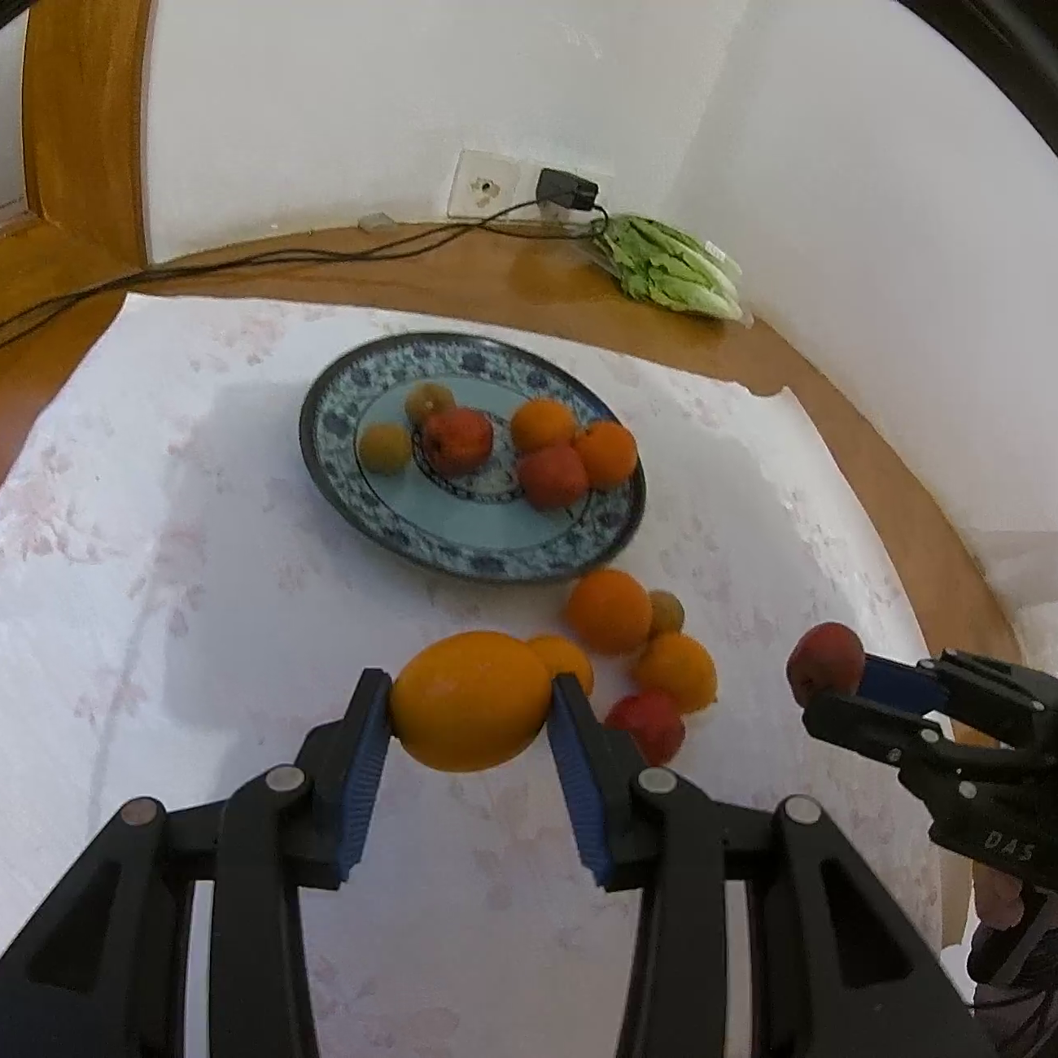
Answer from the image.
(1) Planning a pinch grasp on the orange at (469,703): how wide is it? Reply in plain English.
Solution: The orange at (469,703) is approximately 37 millimetres in width.
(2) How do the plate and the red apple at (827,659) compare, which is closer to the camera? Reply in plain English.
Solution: The nearer to the camera, of the plate and the red apple at (827,659), is the red apple.
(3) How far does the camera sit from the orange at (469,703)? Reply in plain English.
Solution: The orange at (469,703) lies at roughly 105 millimetres from the camera.
